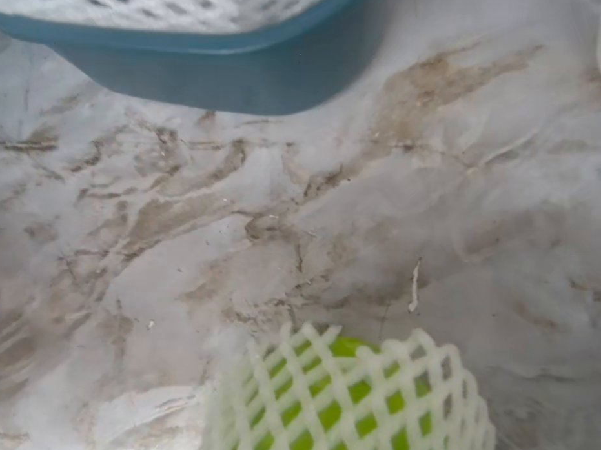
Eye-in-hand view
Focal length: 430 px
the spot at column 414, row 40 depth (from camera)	18.9 cm.
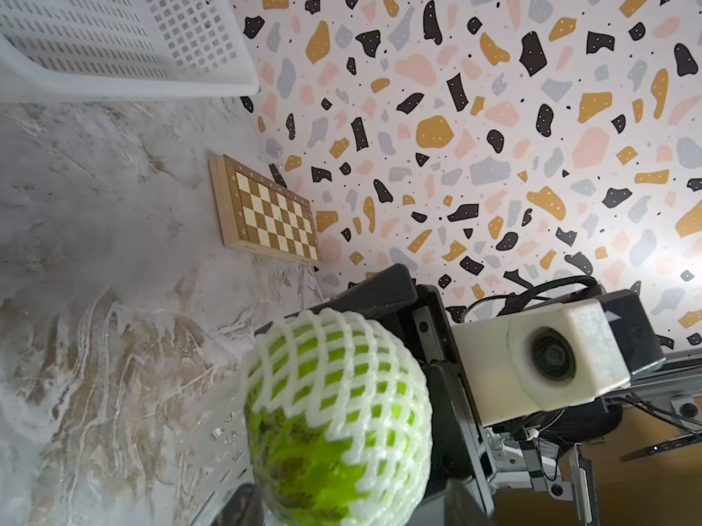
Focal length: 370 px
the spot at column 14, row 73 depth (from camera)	23.6 cm.
